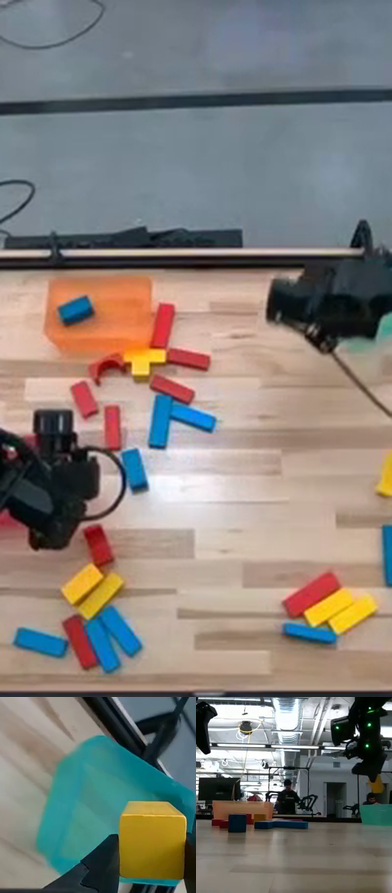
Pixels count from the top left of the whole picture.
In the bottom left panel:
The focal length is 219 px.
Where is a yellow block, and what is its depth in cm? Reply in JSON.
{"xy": [152, 841], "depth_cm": 9.6}
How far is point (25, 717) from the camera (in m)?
0.212
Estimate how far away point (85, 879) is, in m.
0.064
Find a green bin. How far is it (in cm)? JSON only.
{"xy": [94, 806], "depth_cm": 27.1}
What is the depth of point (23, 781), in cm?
21.3
